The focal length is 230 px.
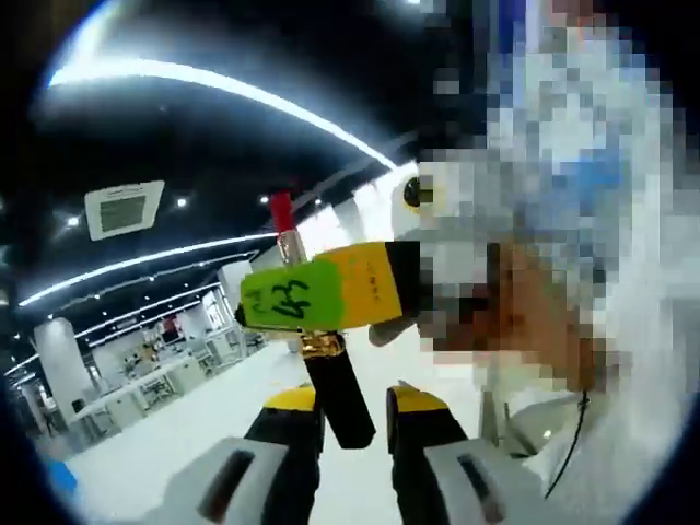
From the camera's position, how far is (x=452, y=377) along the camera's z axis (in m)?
0.36

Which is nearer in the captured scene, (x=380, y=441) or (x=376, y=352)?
(x=380, y=441)

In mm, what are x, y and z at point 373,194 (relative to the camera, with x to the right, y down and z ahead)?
(452, -2017, 5490)

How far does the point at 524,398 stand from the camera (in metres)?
0.22

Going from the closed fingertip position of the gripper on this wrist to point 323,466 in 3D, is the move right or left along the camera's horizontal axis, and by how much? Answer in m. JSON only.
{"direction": "left", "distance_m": 0.045}

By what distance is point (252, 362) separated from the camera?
3.436 ft

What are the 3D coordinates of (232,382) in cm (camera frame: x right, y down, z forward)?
(-53.2, 46.3, 81.7)

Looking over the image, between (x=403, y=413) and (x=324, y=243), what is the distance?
6.41 m

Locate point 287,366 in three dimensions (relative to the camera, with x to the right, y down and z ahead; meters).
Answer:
(-0.258, 0.347, 0.798)

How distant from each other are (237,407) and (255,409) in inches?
3.98

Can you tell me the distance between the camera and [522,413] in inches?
7.66

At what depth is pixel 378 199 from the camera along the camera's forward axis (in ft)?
17.82

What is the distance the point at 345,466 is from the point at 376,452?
5.1 cm

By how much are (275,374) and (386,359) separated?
0.45 m

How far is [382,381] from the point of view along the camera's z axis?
0.46 metres

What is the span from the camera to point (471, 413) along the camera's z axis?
249 millimetres

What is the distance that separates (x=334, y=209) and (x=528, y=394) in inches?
245.65

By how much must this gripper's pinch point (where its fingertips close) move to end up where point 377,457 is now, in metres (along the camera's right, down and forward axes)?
(0.034, 0.201, 0.120)

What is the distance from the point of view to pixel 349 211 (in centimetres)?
586.4

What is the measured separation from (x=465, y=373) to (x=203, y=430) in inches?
27.00

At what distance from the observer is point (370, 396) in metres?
0.42

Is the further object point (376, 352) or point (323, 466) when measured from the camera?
point (376, 352)

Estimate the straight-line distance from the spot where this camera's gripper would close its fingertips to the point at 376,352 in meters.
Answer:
0.53
